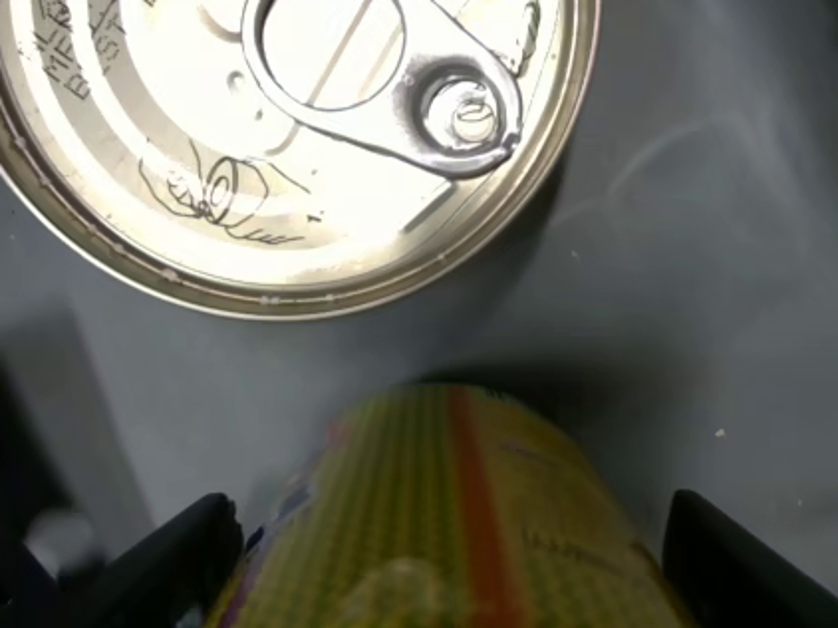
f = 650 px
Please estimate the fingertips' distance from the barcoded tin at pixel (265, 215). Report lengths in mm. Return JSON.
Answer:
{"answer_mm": 52}
